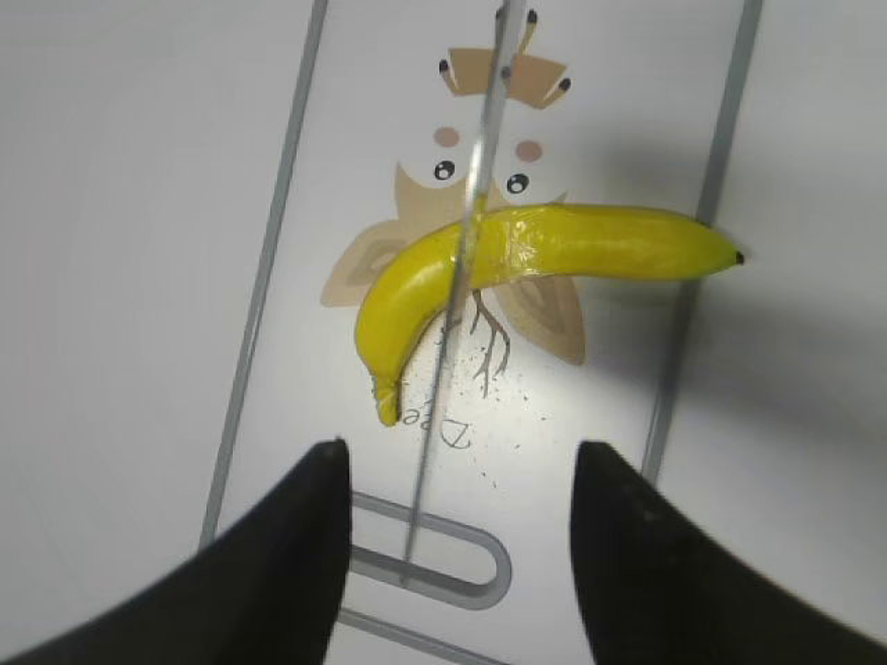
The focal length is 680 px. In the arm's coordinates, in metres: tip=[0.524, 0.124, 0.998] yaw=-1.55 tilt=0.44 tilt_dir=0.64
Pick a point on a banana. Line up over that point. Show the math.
Banana: at (552, 238)
Spot straight below the gripper: (570, 377)
Gap right in the image ~ -0.006 m
Gap up in the image ~ 0.065 m
Image right, in the arm's axes = (cos(yaw), sin(yaw)) = (cos(-1.55), sin(-1.55)) = (0.021, -1.000)
Image up, in the arm's axes = (-sin(yaw), cos(yaw)) = (1.000, 0.021)
Move = gap right * image right + gap up * image up = -0.006 * (0.021, -1.000) + 0.065 * (1.000, 0.021) = (0.065, 0.007) m
New position = tip + move = (0.524, 0.124) + (0.065, 0.007) = (0.589, 0.131) m
Distance to move = sqrt(0.065**2 + 0.007**2) = 0.065 m
Lined up to begin with (within 0.02 m)? 0.065 >= 0.02, so no
